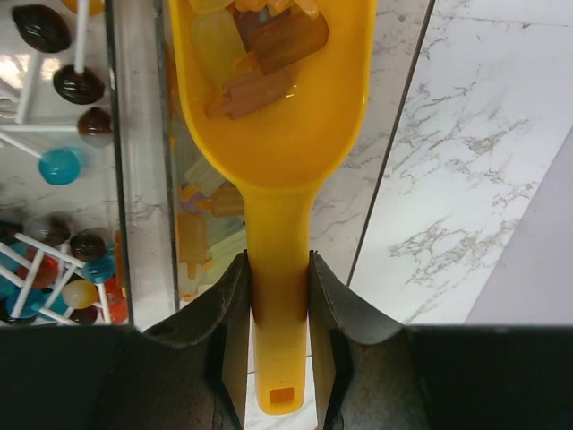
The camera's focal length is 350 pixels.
The distance from the camera to the spot at [39, 319] is 0.164 m.
The distance from the spot at [490, 204] to the spot at [39, 319] is 0.304 m.
The actual distance between the spot at [534, 54] and the spot at [395, 351] is close to 0.242 m.
The spot at [534, 54] has a depth from the camera of 0.206 m.
The spot at [490, 204] sits 0.273 m from the camera.
